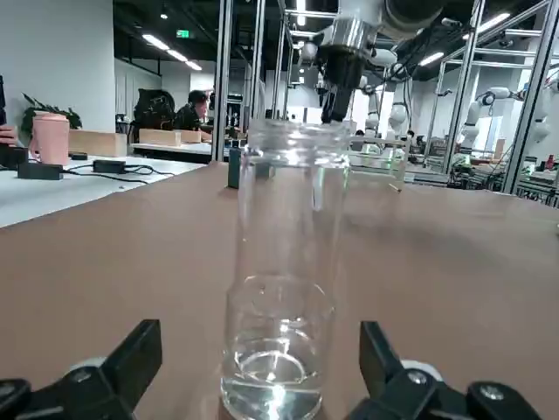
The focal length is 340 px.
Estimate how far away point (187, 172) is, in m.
1.083
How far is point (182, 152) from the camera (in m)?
2.086
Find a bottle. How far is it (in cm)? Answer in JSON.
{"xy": [293, 164], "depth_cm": 14.4}
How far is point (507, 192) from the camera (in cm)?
135.3
